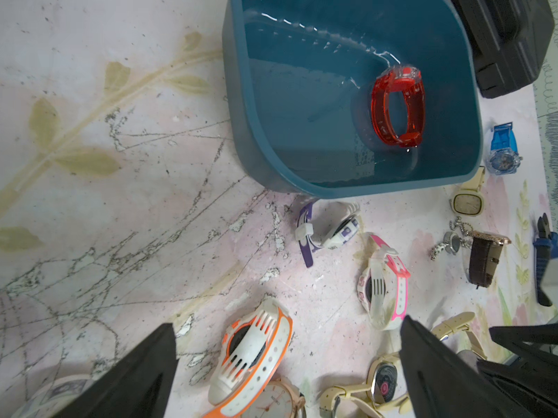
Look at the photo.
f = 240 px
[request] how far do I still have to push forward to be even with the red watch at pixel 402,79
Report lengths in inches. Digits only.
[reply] 7.8
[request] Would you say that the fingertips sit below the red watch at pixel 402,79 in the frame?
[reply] yes
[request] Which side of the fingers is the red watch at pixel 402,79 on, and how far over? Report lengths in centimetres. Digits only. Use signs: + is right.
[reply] 11.3
